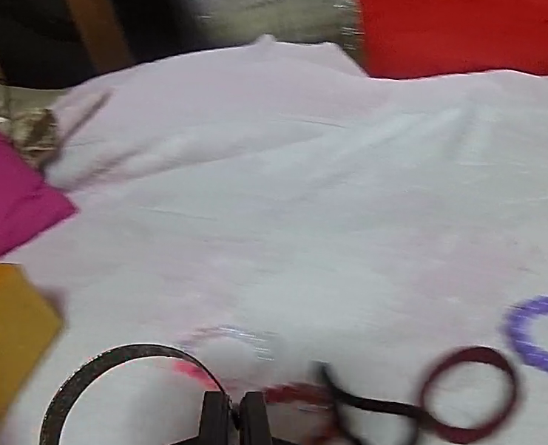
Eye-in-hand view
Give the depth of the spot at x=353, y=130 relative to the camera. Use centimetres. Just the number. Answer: 47.7
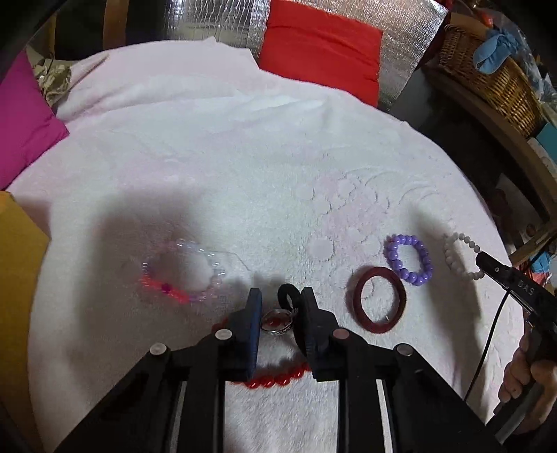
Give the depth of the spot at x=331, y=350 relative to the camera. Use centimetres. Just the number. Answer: 7.3
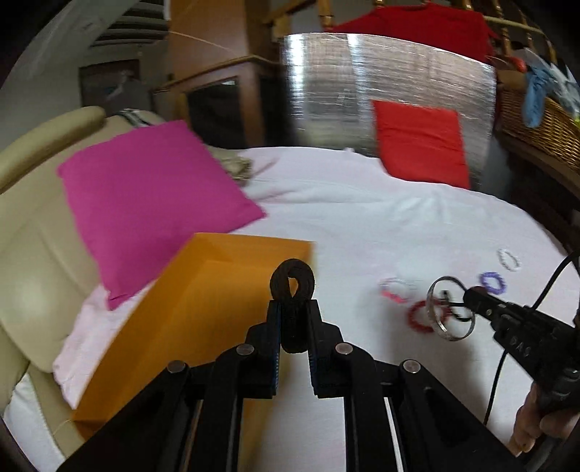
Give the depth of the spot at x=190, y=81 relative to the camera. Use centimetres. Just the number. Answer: 66.5
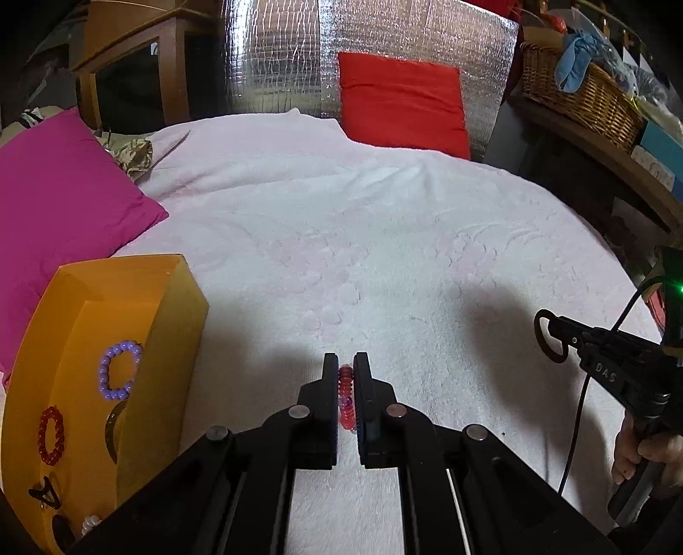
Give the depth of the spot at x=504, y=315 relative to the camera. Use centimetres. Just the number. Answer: 22.7
